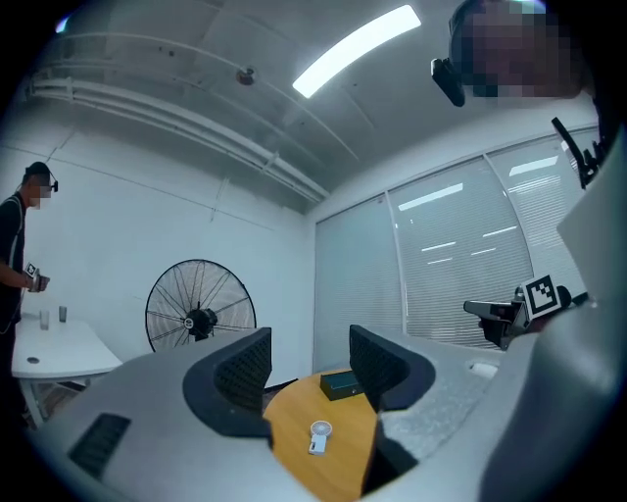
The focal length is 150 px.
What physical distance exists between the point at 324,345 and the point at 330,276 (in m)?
0.87

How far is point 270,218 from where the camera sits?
214.6cm

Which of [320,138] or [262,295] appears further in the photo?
[320,138]

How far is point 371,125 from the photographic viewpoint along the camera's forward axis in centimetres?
165.1

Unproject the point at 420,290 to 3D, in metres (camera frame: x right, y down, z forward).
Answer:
(0.928, 0.337, 1.086)

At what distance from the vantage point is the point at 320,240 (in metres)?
2.18

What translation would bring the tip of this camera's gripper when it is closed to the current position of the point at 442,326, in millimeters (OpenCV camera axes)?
(1015, 535, 763)

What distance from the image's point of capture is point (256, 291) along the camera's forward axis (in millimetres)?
1696

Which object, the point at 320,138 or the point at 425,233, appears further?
the point at 320,138

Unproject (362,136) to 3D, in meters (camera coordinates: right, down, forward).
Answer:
(0.838, -1.906, 2.032)

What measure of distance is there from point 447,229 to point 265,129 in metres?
2.81

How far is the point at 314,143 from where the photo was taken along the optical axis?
232.1 centimetres

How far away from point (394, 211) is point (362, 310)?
3.606ft

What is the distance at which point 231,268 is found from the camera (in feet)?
5.20

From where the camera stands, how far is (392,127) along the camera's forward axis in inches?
64.02

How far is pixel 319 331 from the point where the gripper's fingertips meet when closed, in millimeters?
1915

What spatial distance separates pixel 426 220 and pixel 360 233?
73.8 cm

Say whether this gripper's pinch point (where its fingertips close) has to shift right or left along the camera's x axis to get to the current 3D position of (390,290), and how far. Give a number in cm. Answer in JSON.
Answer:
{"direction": "right", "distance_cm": 73.0}

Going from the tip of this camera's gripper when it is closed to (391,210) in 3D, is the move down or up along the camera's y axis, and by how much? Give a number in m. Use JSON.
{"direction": "up", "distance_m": 0.499}

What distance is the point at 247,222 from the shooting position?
1874mm

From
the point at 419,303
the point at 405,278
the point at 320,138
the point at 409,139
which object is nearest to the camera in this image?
the point at 419,303

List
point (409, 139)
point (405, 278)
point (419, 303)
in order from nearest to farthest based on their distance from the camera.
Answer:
point (419, 303)
point (405, 278)
point (409, 139)

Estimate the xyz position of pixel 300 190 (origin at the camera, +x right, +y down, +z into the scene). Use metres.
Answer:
(-0.185, -0.927, 2.158)

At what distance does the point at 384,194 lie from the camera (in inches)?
61.92

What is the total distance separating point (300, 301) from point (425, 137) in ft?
8.89

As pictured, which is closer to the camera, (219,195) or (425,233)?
(425,233)

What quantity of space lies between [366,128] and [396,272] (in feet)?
7.40
